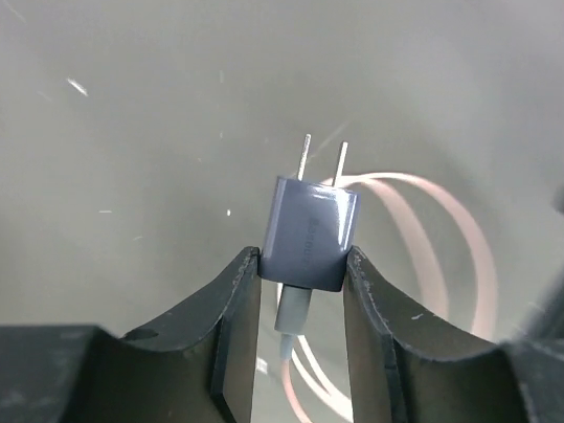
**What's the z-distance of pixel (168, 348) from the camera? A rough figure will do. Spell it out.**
Six centimetres.

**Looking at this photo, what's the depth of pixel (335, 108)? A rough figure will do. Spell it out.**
Twenty-five centimetres.

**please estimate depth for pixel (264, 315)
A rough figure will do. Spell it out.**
Twenty-four centimetres.

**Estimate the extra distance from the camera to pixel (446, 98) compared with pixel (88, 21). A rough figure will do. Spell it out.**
Four centimetres.

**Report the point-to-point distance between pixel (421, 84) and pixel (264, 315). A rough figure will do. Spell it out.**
Eighteen centimetres.

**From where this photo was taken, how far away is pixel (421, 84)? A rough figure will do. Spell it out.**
Twenty-six centimetres.

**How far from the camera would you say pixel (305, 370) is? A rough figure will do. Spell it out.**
Twenty-four centimetres.

